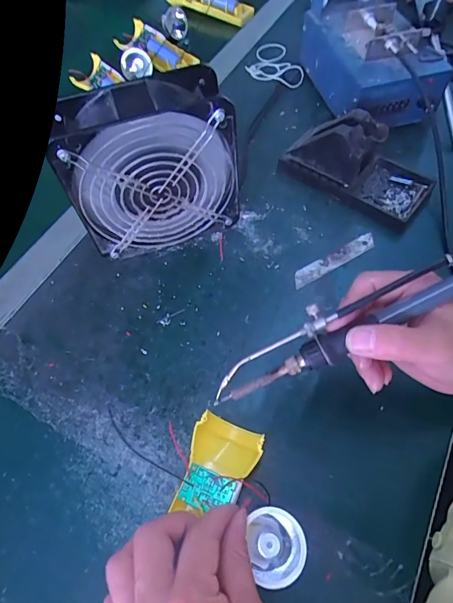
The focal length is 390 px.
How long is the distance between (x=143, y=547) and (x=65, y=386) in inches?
6.71

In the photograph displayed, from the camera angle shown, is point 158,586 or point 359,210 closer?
point 158,586

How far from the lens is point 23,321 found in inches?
14.76

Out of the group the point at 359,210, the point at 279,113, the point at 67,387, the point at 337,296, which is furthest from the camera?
the point at 279,113

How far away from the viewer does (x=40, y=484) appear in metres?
0.303

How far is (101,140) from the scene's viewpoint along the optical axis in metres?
0.292

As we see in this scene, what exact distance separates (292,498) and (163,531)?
0.109m

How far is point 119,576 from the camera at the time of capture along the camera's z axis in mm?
211

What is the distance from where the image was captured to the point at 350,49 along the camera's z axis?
45.5 cm

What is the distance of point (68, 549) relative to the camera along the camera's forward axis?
27.9 centimetres

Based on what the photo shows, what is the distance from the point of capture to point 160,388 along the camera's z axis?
337 mm

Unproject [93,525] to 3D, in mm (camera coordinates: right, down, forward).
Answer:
(-98, 165, 287)

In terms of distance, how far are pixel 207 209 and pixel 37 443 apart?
9.98 inches

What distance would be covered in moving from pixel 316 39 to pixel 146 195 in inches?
13.30

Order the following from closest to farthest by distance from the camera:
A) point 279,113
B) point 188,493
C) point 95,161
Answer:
point 188,493 → point 95,161 → point 279,113

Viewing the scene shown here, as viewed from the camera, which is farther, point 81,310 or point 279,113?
point 279,113

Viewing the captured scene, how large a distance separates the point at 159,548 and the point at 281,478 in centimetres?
11.4

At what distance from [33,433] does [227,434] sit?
16.0cm

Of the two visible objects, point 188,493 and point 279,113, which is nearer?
point 188,493

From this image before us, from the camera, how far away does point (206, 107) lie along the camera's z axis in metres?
0.296

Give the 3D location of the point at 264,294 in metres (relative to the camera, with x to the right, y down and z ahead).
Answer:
(0.037, -0.007, 0.382)

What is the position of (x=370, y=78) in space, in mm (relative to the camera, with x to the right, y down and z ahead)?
(154, -238, 416)

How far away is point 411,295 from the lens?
24.8 cm
